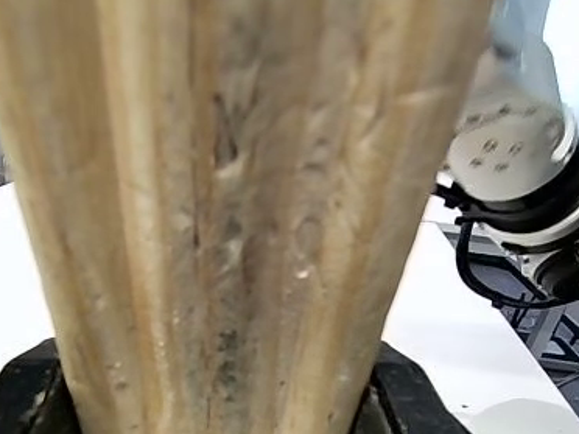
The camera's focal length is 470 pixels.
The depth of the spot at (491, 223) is 306mm.
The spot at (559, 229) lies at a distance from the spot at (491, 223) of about 37mm.
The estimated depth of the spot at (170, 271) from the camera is 51mm.
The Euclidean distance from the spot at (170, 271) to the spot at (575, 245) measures 326mm.
